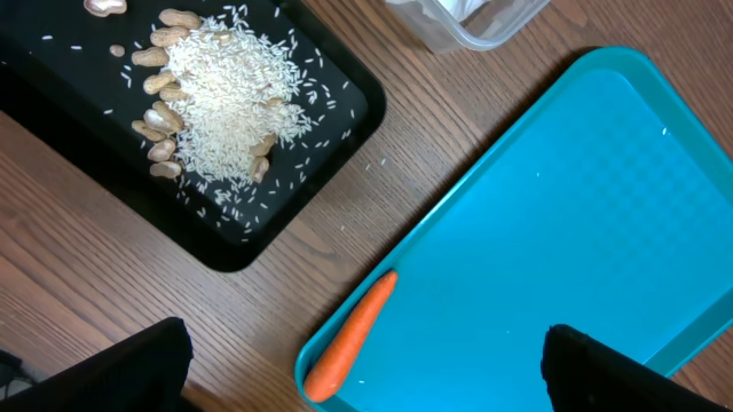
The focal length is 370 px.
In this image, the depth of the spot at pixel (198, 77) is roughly 27.5 centimetres.
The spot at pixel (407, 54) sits 29.3 centimetres from the camera.
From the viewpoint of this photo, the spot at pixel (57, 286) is 31.4 centimetres away.
